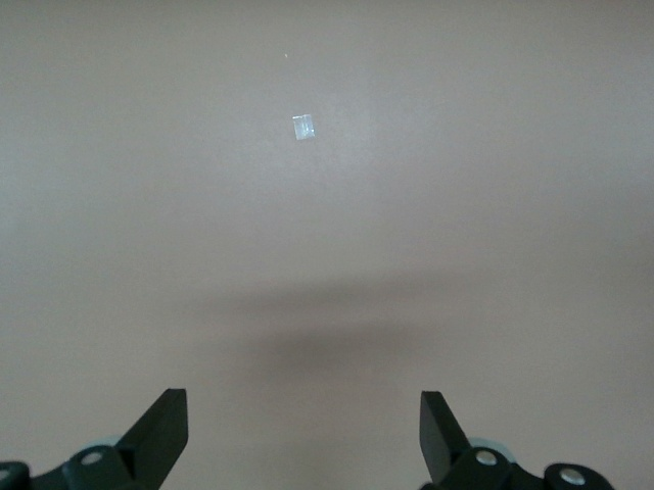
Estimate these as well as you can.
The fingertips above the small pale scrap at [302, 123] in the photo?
no
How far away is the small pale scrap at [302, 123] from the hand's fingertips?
420 millimeters
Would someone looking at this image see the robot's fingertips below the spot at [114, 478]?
no
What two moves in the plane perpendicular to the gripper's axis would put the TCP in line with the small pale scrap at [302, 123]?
26 millimeters to the left and 196 millimeters up
